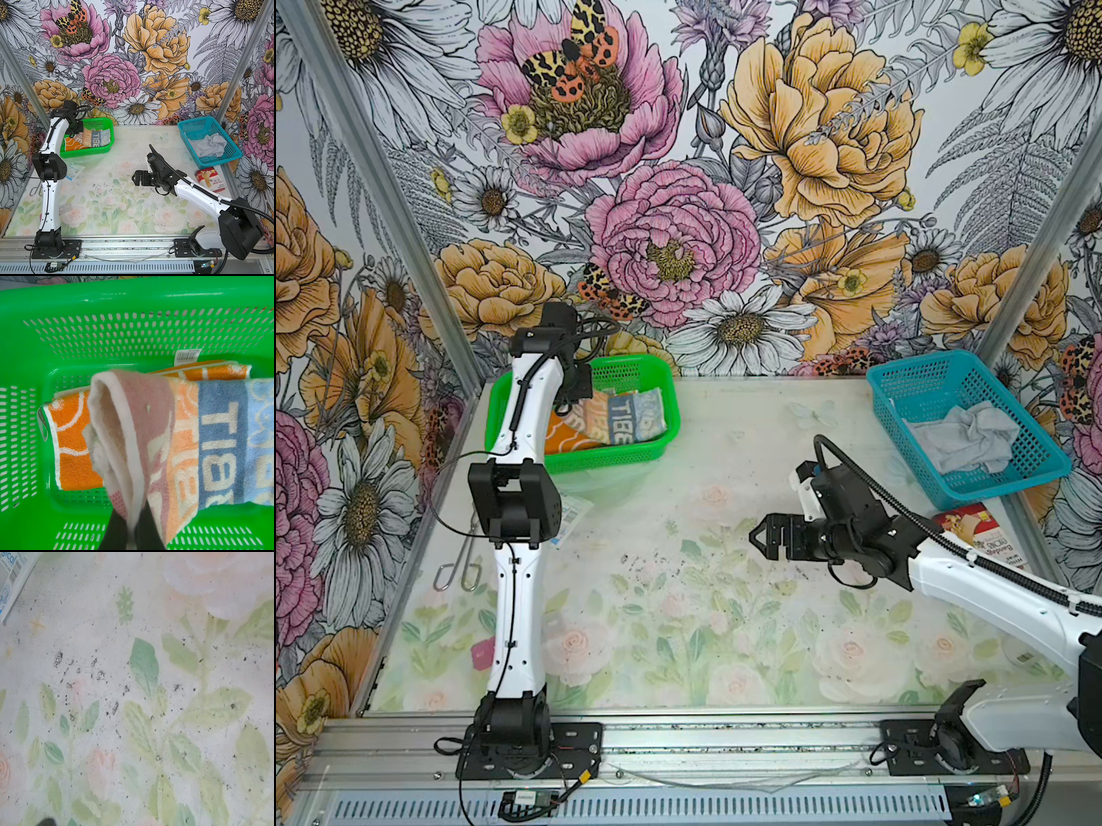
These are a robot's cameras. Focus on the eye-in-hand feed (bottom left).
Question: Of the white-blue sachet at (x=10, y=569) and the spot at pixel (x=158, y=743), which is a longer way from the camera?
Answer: That's the white-blue sachet at (x=10, y=569).

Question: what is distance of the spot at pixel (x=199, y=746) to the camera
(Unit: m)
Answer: The depth is 0.224 m.

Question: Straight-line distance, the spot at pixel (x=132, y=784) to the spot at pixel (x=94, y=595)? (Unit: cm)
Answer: It comes to 17.9 cm.

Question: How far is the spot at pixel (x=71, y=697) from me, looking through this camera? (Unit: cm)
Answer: I'd estimate 32.9 cm.

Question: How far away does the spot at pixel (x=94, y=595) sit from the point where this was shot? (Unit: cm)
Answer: 31.3 cm or so.

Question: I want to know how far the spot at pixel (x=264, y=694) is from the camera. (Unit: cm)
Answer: Approximately 19.0 cm.

